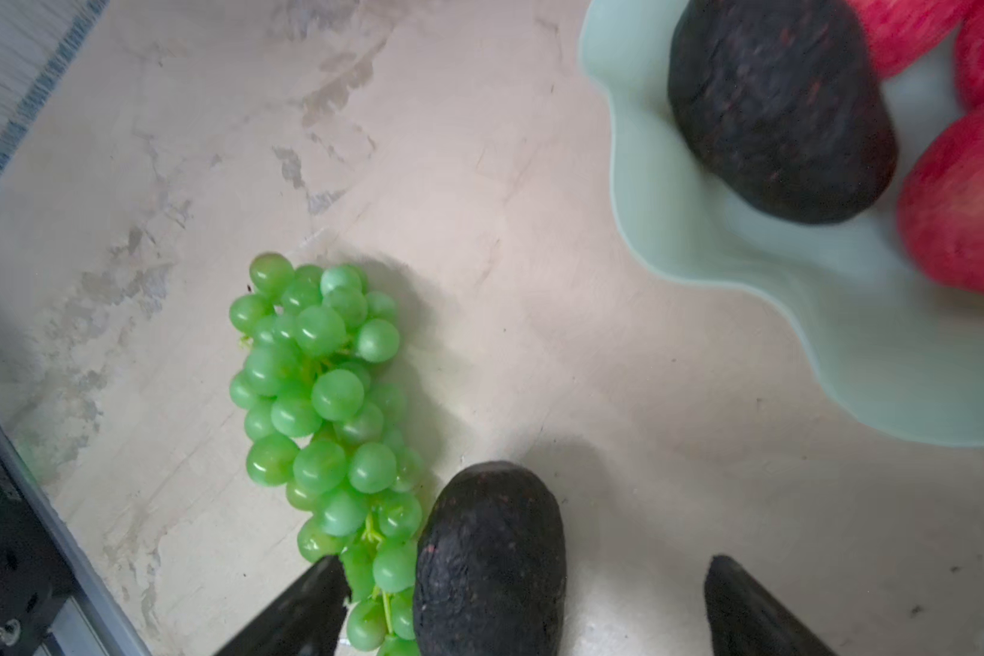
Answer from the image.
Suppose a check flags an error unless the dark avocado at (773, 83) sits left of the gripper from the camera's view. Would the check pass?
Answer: no
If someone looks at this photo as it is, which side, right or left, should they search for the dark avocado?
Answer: right
